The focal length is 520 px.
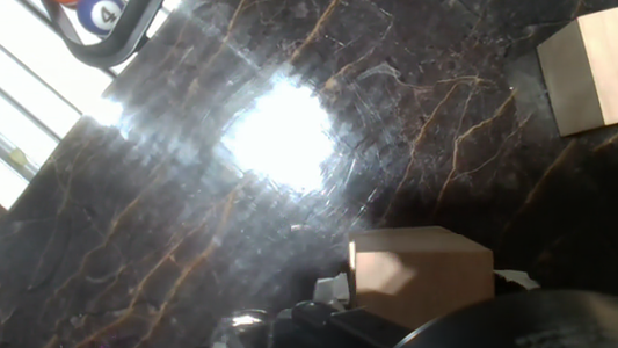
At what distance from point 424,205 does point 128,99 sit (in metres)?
0.17

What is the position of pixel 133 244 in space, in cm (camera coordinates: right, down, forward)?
(-9.4, 3.8, 28.7)

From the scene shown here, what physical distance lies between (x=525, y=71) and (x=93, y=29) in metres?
0.24

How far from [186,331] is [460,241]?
6.17 inches

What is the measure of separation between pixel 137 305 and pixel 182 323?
2.6 cm

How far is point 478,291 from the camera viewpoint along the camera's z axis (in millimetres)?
184

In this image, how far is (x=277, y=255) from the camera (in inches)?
11.18

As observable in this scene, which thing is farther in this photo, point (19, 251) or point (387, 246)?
point (19, 251)

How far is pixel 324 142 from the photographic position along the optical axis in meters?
0.28

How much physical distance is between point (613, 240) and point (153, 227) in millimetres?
247

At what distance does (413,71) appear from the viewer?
28.4 centimetres

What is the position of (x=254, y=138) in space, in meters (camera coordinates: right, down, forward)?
(-0.030, -0.019, 0.286)

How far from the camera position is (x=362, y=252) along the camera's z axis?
0.610 feet

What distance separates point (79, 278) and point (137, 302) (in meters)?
0.03

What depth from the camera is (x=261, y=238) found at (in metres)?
0.28

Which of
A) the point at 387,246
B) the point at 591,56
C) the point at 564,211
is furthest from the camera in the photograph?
the point at 564,211

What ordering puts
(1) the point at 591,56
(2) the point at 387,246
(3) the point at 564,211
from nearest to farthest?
1. (2) the point at 387,246
2. (1) the point at 591,56
3. (3) the point at 564,211

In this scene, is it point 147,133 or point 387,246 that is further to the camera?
point 147,133

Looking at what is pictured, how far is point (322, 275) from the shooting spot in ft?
0.93

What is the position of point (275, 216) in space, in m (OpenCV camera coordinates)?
(-0.018, 0.023, 0.285)

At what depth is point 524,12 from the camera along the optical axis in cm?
28.2

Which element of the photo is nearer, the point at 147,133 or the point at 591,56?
the point at 591,56

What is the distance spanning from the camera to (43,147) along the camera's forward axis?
293 mm
